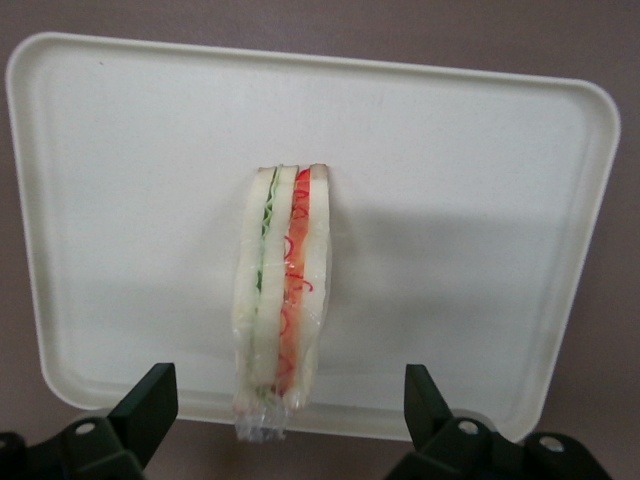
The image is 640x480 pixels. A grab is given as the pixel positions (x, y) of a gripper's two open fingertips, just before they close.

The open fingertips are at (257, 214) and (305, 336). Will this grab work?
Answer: No

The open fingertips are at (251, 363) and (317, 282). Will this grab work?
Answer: No

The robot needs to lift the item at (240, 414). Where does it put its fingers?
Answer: [[218, 298], [345, 295]]

